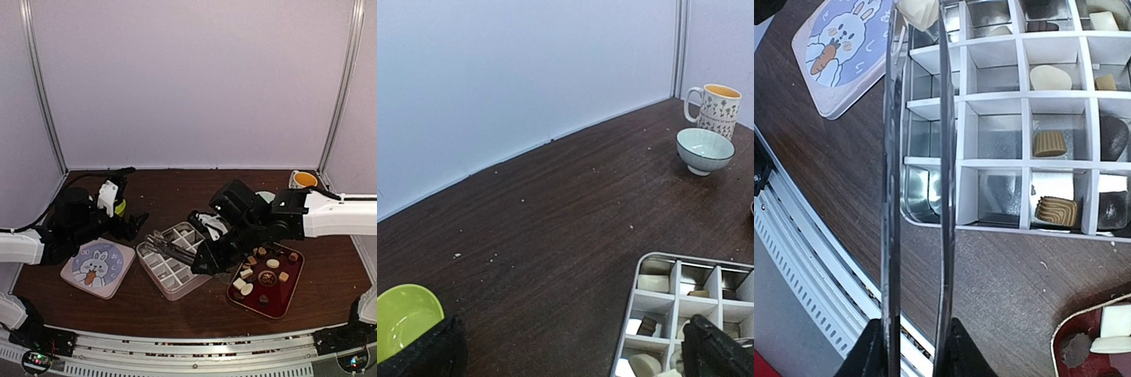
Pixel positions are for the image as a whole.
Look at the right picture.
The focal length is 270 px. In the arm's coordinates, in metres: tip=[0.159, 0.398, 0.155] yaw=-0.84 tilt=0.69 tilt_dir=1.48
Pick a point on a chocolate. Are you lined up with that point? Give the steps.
Chocolate: pixel (918, 11)
Going straight down, the gripper lands at: (914, 329)
Gap right in the image ≈ 0.007 m
Gap up in the image ≈ 0.128 m
Image right, in the arm's axes = (cos(yaw), sin(yaw)) = (cos(-0.84), sin(-0.84)) = (0.667, -0.745)
Image up, in the arm's axes = (-sin(yaw), cos(yaw)) = (0.745, 0.667)
Move = gap right * image right + gap up * image up = 0.007 * (0.667, -0.745) + 0.128 * (0.745, 0.667) = (0.100, 0.080) m
New position = tip + move = (0.159, 0.398) + (0.100, 0.080) = (0.259, 0.478) m
Length of the move = sqrt(0.100^2 + 0.080^2) = 0.128 m
Lined up (within 0.02 m)? 0.128 >= 0.02, so no
